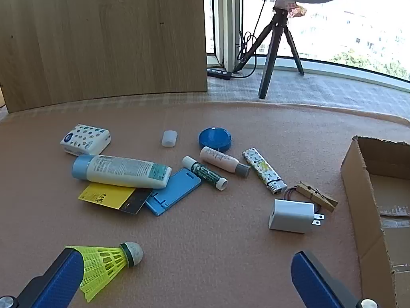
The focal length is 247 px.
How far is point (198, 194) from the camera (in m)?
0.32
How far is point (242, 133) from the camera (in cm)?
39.3
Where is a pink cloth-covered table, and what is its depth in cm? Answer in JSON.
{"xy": [185, 302], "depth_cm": 22.7}
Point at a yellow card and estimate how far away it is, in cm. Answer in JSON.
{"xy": [105, 195], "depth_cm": 31.3}
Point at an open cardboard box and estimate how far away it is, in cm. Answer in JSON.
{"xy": [369, 222], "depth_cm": 21.4}
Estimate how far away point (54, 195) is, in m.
0.34
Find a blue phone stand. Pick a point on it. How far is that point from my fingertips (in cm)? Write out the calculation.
Where the fingertips would meet: at (188, 247), depth ≈ 12.9 cm
Blue phone stand: at (173, 192), depth ≈ 31.7 cm
Ahead = object depth - fingertip depth = 31.7 - 12.9 = 18.8 cm
Right of the fingertips ≈ -1.7 cm
Down from the fingertips ≈ -2.0 cm
Total distance = sqrt(ahead^2 + right^2 + down^2) = sqrt(18.8^2 + (-1.7)^2 + (-2.0)^2) = 19.0 cm
